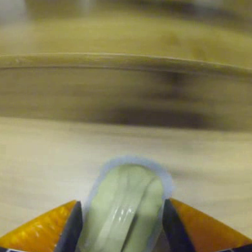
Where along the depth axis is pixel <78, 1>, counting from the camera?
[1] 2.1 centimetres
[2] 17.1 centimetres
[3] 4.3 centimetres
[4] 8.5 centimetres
[2]
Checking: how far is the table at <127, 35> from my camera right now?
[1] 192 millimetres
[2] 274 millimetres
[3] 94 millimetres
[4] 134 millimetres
[4]
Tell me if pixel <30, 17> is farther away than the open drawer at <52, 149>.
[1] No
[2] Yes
[1]
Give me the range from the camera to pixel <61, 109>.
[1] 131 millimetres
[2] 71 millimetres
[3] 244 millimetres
[3]
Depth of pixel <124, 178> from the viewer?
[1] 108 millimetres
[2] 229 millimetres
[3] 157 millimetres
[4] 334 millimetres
[3]
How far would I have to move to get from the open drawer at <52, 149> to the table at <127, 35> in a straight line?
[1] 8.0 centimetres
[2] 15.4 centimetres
[2]
